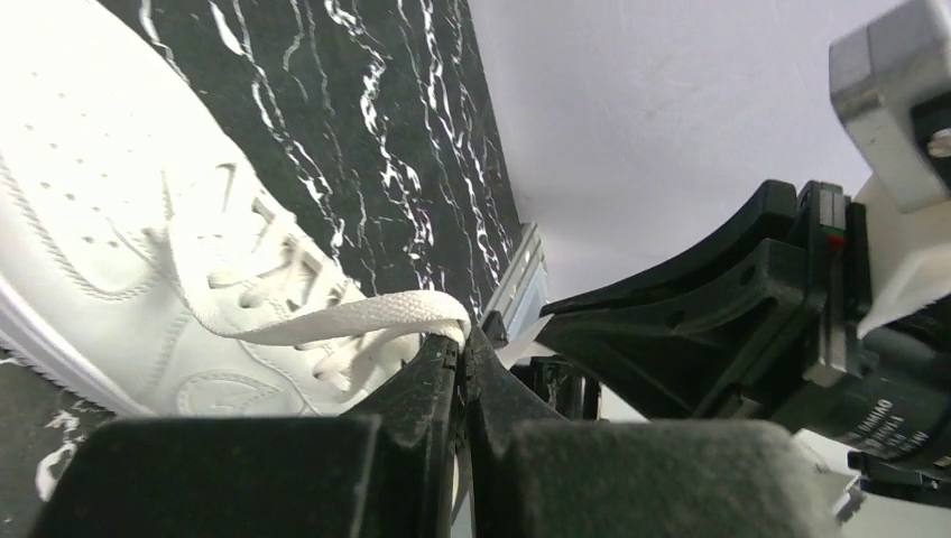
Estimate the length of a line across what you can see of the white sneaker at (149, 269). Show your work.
Physical span: about 11.1 cm
Edges: (57, 381), (243, 157)
Span in pixels = sqrt((243 - 57)^2 + (381 - 157)^2) = 291 px
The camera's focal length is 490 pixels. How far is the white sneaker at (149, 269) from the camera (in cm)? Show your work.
Depth = focal length * physical span / span in pixels = 490 * 11.1 / 291 = 18.7 cm
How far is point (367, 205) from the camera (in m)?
0.38
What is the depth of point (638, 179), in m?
0.62
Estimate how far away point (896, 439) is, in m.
0.15
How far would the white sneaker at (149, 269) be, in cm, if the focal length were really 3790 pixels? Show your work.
Depth = focal length * physical span / span in pixels = 3790 * 11.1 / 291 = 144.6 cm
